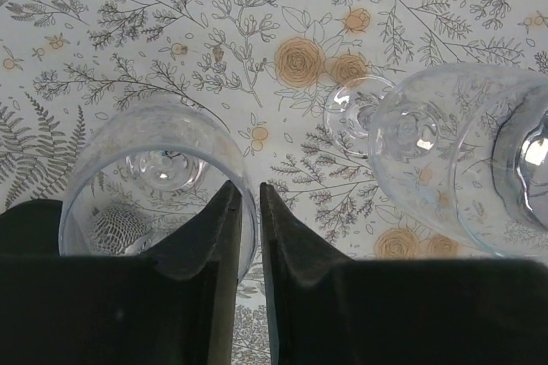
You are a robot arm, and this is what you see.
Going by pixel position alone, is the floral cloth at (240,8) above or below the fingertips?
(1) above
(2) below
1

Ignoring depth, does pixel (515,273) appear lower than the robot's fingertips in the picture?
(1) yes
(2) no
1

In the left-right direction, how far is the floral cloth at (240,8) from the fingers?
Left by 10 millimetres

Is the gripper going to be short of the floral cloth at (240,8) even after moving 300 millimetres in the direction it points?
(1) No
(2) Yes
1

